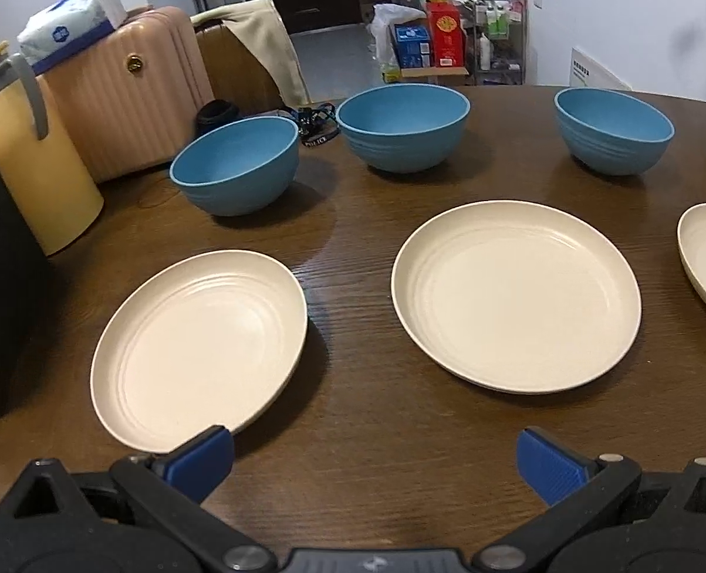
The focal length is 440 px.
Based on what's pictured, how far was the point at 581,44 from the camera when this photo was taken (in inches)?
48.63

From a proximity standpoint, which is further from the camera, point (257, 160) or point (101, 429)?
point (257, 160)

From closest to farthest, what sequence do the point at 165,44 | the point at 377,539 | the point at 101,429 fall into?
the point at 377,539 < the point at 101,429 < the point at 165,44

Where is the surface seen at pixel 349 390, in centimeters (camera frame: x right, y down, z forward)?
(-0.3, 7.4, 30.8)

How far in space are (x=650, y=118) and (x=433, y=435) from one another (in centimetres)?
46.6

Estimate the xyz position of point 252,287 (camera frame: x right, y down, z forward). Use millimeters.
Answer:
(-90, 0, 381)

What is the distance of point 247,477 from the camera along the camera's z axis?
0.273m

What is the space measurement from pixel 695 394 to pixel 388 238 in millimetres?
305

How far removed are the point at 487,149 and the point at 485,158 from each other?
0.078ft

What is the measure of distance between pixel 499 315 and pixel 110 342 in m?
0.342

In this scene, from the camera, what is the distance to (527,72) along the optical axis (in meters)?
1.849

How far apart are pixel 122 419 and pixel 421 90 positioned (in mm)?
483

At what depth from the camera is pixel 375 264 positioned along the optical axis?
39.3cm

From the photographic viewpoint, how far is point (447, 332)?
1.064ft

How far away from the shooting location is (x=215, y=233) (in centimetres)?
47.3

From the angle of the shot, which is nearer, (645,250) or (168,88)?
(645,250)

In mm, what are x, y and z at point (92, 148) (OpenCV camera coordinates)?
(-410, -225, 575)

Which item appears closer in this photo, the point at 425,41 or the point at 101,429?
the point at 101,429

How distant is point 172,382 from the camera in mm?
332

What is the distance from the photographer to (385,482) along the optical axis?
0.257 m

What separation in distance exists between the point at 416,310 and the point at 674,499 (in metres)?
0.282

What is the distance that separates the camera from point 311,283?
39.0 cm

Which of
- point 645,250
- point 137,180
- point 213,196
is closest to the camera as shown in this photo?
point 645,250
